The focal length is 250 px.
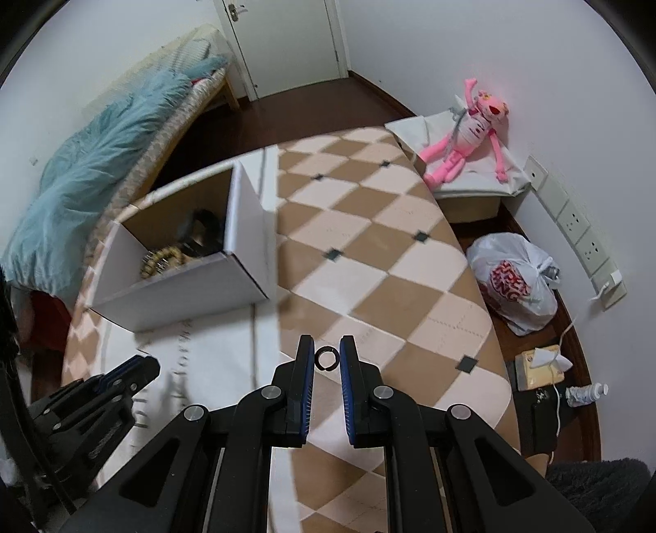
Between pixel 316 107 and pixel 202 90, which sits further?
pixel 316 107

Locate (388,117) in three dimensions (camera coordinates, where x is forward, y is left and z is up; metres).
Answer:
(1.216, -0.360, 0.930)

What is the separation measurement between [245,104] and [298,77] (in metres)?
0.54

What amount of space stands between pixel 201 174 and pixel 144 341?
0.28 meters

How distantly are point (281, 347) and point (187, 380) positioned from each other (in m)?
0.09

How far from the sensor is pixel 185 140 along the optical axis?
5.337 ft

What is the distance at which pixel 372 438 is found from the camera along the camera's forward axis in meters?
0.06

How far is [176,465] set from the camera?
0.129 ft

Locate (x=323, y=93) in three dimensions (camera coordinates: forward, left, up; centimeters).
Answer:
(159.5, 1.9, 145.6)

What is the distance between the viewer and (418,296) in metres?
0.19

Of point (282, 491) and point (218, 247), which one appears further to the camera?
point (218, 247)

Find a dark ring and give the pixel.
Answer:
(326, 358)

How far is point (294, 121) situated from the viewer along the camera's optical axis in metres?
1.36

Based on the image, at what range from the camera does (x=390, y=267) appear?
0.21 m

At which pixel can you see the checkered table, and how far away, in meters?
(369, 245), 0.225 meters

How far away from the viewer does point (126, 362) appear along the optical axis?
15.1cm

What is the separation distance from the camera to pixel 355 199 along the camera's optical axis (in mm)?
258

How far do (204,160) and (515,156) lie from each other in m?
1.58

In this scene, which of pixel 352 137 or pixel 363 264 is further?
pixel 352 137
